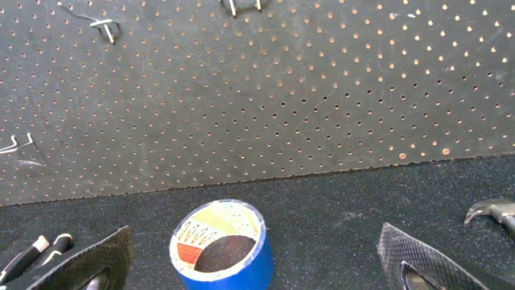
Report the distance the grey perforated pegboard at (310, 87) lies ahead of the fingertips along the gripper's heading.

Roughly 9 in

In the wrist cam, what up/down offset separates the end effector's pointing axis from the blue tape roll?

5 in down

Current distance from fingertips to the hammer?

Roughly 11 in

